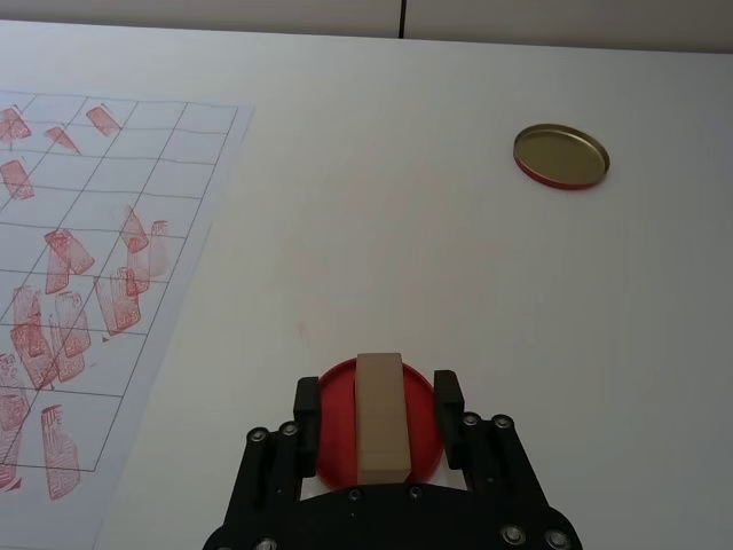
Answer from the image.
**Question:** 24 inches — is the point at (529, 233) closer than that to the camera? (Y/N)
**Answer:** Y

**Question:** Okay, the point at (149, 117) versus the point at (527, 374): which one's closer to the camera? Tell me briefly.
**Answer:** the point at (527, 374)

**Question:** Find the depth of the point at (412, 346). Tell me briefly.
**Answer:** It's 9.7 inches away.

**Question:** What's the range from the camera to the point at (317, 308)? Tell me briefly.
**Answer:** It's 10.2 inches away.

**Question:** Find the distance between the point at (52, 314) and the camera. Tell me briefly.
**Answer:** Roughly 9.6 inches from the viewpoint.

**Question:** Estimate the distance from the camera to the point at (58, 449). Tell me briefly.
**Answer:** The depth is 8.2 inches.

